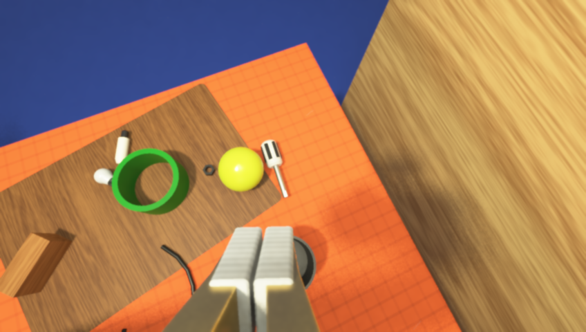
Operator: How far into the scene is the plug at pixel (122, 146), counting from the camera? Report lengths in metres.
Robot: ~0.42 m
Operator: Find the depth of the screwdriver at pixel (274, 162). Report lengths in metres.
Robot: ~0.42 m
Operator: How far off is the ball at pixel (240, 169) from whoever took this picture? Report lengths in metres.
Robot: ~0.37 m
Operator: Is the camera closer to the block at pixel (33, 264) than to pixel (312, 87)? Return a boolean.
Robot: true
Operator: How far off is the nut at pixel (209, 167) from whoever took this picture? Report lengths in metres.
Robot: ~0.43 m
